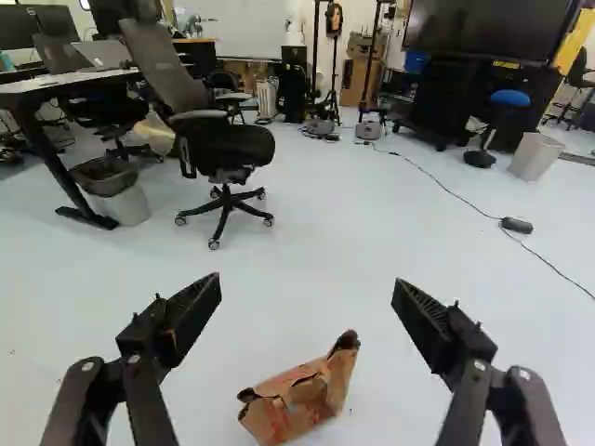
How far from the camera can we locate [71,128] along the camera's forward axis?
11.259ft

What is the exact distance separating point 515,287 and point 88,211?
2728mm

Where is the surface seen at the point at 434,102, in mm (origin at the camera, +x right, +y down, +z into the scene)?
(1660, -1676, 2821)

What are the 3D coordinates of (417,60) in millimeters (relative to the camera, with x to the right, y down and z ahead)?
(1833, -2806, 3557)

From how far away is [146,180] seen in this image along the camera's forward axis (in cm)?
209.9

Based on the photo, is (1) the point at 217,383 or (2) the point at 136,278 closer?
(1) the point at 217,383

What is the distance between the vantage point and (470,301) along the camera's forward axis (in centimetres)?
115.1

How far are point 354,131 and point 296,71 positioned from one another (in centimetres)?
116.0

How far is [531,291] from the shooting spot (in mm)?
1198

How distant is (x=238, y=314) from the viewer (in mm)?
1080

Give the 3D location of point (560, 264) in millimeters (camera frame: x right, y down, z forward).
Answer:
(1600, 195, 1346)

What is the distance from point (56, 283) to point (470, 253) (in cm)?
246.2

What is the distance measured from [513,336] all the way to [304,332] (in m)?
0.97

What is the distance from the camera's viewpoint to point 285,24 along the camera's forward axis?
10.811 feet

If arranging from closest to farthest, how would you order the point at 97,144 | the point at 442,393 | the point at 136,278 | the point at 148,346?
the point at 148,346
the point at 442,393
the point at 136,278
the point at 97,144

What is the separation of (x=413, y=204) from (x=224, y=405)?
1797 mm

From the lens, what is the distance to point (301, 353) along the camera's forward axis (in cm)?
94.8

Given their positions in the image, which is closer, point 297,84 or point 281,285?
point 281,285

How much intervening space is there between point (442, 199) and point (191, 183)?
2.24 meters

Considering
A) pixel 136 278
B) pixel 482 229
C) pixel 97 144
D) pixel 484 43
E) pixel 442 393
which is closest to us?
pixel 442 393

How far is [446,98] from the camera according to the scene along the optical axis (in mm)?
2668

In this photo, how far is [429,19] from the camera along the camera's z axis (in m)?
2.45

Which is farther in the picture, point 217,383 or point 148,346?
point 217,383
